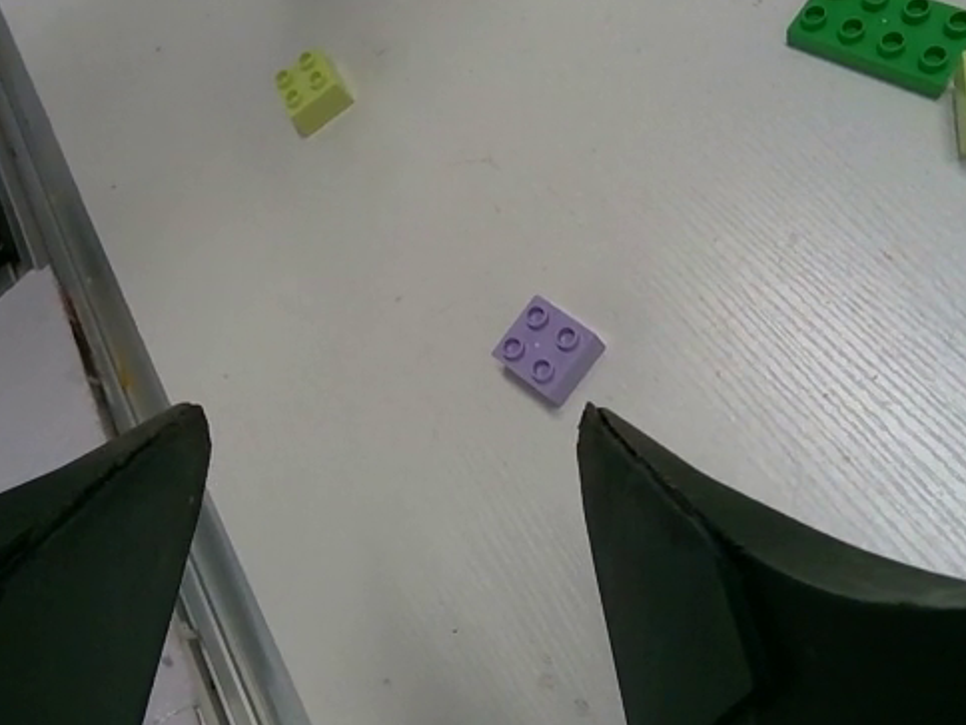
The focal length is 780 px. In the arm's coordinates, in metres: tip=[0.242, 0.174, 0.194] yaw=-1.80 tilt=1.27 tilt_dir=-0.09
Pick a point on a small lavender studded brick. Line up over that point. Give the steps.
Small lavender studded brick: at (547, 346)
Going straight down, the gripper lands at: (598, 527)
Gap right in the picture ≈ -0.011 m
Gap up in the picture ≈ 0.070 m
Picture right, in the arm's axes = (cos(yaw), sin(yaw)) = (cos(-1.80), sin(-1.80)) = (-0.227, -0.974)
Picture up, in the arm's axes = (-sin(yaw), cos(yaw)) = (0.974, -0.227)
Move = gap right × picture right + gap up × picture up = -0.011 × (-0.227, -0.974) + 0.070 × (0.974, -0.227) = (0.071, -0.005) m
Target = tip + move = (0.242, 0.174) + (0.071, -0.005) = (0.313, 0.169) m
Distance to move = √(0.071² + (-0.005)²) = 0.071 m
Lined up before the move (within 0.02 m)? 0.071 ≥ 0.02, so no
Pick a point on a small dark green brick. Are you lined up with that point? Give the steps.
Small dark green brick: at (893, 34)
Going straight down, the gripper lands at: (598, 527)
Gap right in the picture ≈ 0.133 m
Gap up in the picture ≈ 0.180 m
Picture right, in the arm's axes = (cos(yaw), sin(yaw)) = (cos(-1.80), sin(-1.80)) = (-0.227, -0.974)
Picture up, in the arm's axes = (-sin(yaw), cos(yaw)) = (0.974, -0.227)
Move = gap right × picture right + gap up × picture up = 0.133 × (-0.227, -0.974) + 0.180 × (0.974, -0.227) = (0.145, -0.170) m
Target = tip + move = (0.242, 0.174) + (0.145, -0.170) = (0.387, 0.004) m
Distance to move = √(0.145² + (-0.170)²) = 0.223 m
Lined up (within 0.02 m)? 0.223 ≥ 0.02, so no
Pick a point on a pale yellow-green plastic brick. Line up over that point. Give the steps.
Pale yellow-green plastic brick: at (316, 96)
Going straight down, the gripper lands at: (598, 527)
Gap right in the picture ≈ -0.127 m
Gap up in the picture ≈ 0.223 m
Picture right, in the arm's axes = (cos(yaw), sin(yaw)) = (cos(-1.80), sin(-1.80)) = (-0.227, -0.974)
Picture up, in the arm's axes = (-sin(yaw), cos(yaw)) = (0.974, -0.227)
Move = gap right × picture right + gap up × picture up = -0.127 × (-0.227, -0.974) + 0.223 × (0.974, -0.227) = (0.246, 0.073) m
Target = tip + move = (0.242, 0.174) + (0.246, 0.073) = (0.488, 0.247) m
Distance to move = √(0.246² + 0.073²) = 0.257 m
Lined up before the move (within 0.02 m)? 0.257 ≥ 0.02, so no
